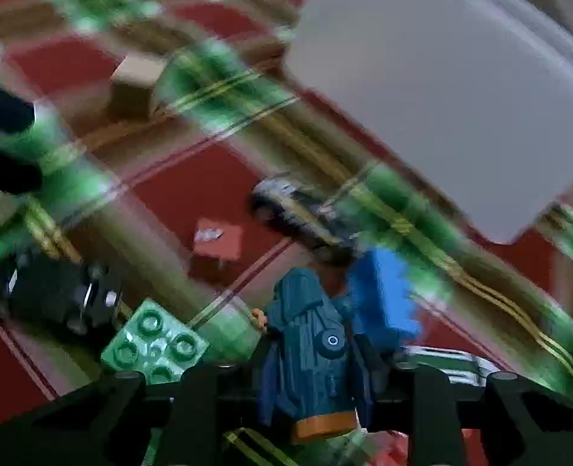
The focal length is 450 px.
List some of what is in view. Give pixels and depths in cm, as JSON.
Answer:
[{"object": "teal toy", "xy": [312, 348], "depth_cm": 12.5}]

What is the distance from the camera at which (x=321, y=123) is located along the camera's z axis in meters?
0.32

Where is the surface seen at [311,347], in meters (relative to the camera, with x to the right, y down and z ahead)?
(0.007, 0.033, 0.125)

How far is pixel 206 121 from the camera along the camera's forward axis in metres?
0.28

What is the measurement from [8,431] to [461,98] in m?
0.29

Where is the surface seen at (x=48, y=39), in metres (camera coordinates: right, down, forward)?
(-0.186, -0.149, 0.288)

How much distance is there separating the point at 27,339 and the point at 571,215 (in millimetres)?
442

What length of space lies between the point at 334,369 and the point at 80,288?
10.6cm

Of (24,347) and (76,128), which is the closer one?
(24,347)

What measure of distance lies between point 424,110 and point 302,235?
0.439ft

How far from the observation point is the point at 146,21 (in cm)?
34.6

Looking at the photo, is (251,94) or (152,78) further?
(251,94)

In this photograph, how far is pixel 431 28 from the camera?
251 mm

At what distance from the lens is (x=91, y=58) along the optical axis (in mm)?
287

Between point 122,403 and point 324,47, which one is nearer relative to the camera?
point 122,403

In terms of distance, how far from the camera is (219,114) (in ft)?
0.94

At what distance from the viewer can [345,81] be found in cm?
32.2

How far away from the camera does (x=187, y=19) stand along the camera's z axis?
365 millimetres
